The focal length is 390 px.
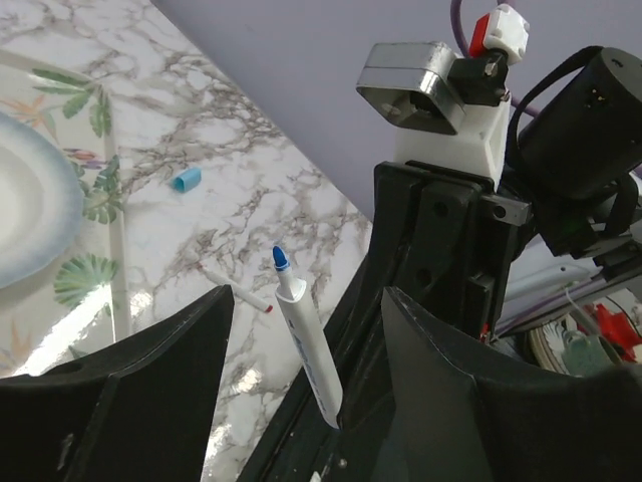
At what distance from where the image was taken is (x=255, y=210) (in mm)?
608

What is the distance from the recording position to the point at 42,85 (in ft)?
1.59

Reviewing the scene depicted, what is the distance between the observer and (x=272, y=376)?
478 millimetres

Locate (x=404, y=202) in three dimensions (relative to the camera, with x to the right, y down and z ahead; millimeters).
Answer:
(39, -21, 190)

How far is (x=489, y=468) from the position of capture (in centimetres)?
5.9

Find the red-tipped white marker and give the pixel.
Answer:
(236,290)

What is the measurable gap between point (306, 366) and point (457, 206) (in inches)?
3.71

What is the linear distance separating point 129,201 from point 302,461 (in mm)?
372

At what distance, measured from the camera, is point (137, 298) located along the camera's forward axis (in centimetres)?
42.7

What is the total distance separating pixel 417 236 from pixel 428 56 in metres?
0.08

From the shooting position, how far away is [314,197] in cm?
71.9

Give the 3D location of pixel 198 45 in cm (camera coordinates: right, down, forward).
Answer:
(-25.1, -40.0, 78.0)

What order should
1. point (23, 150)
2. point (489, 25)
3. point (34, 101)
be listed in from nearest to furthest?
point (489, 25), point (23, 150), point (34, 101)

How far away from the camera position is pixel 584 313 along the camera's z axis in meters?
1.19

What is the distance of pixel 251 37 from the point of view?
0.75 metres

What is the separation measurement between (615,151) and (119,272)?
0.43m

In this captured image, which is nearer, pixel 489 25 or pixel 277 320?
pixel 489 25

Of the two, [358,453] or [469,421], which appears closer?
[469,421]

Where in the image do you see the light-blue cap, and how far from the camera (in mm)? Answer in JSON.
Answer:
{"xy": [186, 180], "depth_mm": 527}
